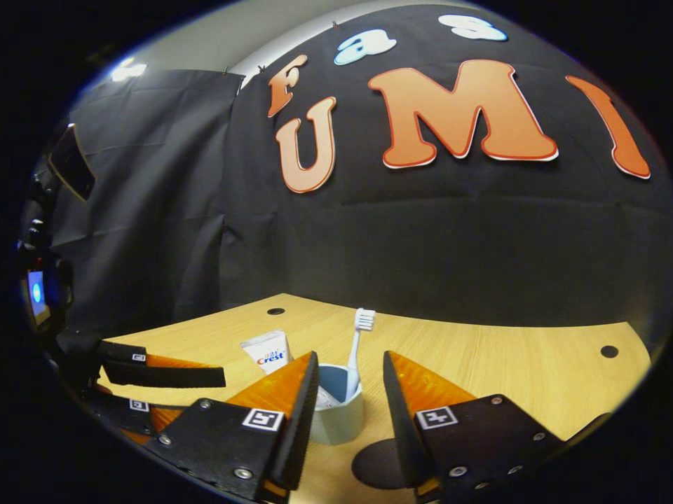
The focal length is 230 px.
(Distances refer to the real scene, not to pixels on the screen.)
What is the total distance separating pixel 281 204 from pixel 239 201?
254mm

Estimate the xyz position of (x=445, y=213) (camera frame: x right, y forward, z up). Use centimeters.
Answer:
(20.9, 39.4, 8.7)

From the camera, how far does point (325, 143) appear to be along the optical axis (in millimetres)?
552

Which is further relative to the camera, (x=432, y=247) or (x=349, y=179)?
(x=349, y=179)

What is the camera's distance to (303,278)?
72.1cm

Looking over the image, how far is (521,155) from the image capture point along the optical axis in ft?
0.850

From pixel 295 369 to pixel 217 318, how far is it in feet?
1.908

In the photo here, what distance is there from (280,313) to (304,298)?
0.485 feet

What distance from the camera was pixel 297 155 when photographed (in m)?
0.639

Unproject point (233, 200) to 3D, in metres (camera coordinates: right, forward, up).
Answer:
(-0.441, 0.867, 0.251)

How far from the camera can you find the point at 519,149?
25.7 centimetres

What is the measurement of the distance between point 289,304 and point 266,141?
0.678 meters

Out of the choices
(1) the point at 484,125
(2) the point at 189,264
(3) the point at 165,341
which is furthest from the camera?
(2) the point at 189,264

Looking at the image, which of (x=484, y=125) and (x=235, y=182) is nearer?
(x=484, y=125)

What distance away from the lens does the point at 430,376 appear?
99 millimetres

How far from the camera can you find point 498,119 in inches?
10.28

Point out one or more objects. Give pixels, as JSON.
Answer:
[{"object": "dark round coaster", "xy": [378, 463]}, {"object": "cup", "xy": [339, 417]}]

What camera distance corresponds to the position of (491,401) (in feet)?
0.183
